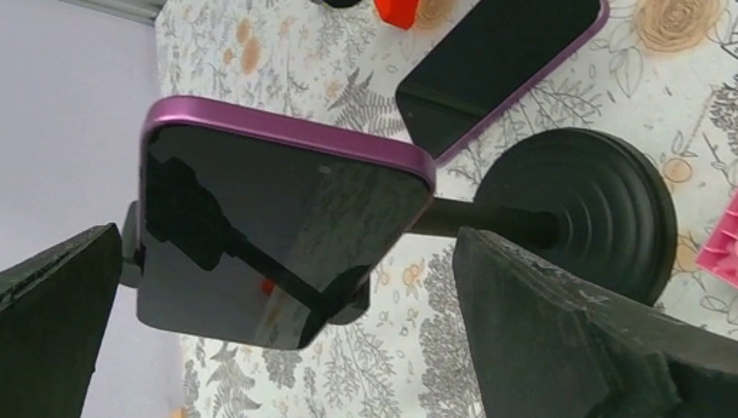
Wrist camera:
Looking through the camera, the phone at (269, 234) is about 0.169 metres away.
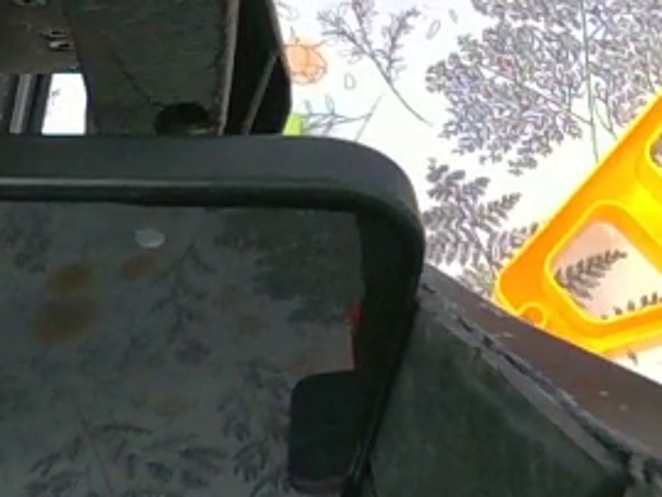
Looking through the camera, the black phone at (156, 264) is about 0.109 metres away.
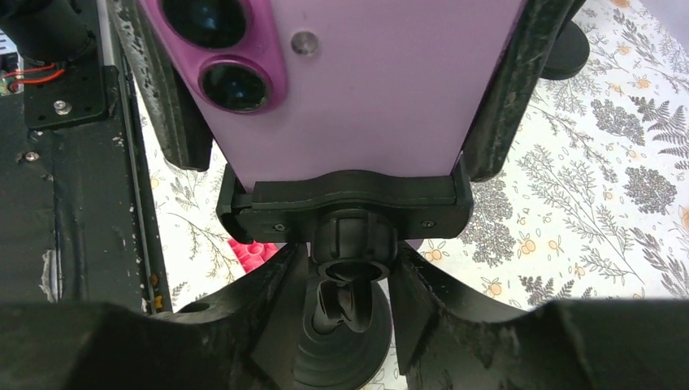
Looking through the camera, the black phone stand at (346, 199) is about 0.104 metres away.
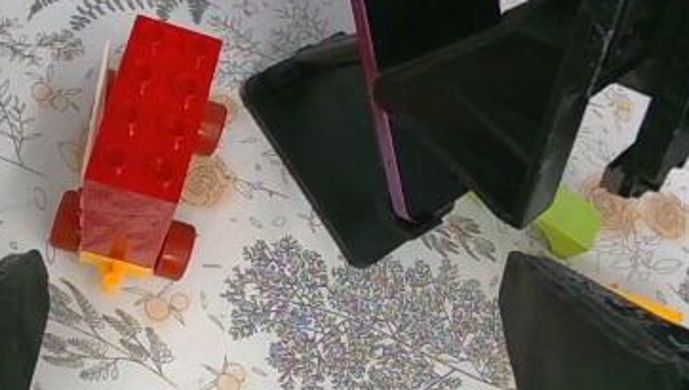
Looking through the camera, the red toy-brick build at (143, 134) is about 0.266 metres away.
